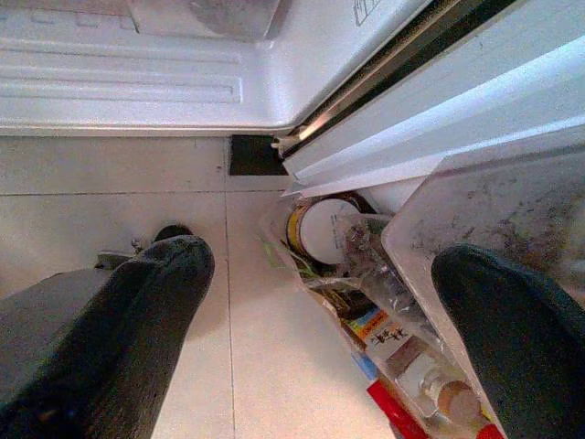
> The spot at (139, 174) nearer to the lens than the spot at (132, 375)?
no
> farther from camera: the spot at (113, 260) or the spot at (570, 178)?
the spot at (113, 260)
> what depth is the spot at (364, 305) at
~41.3 centimetres
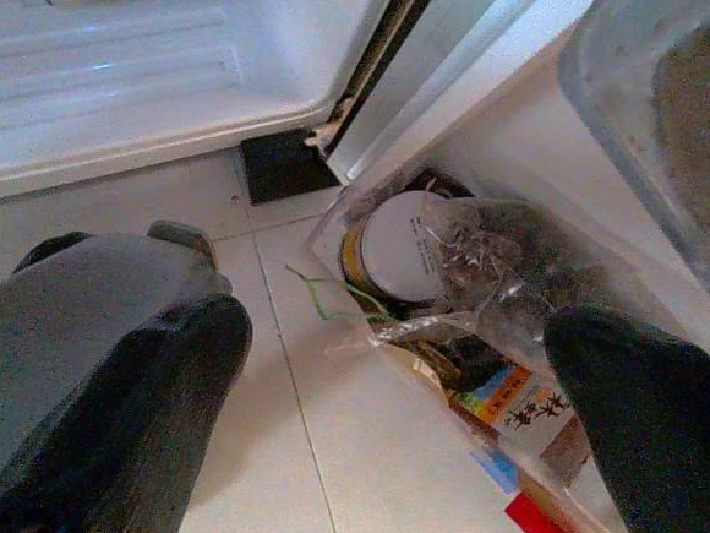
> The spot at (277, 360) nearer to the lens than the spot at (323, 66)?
no
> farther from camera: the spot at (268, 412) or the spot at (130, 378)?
the spot at (268, 412)
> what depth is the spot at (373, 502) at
~54.1 centimetres
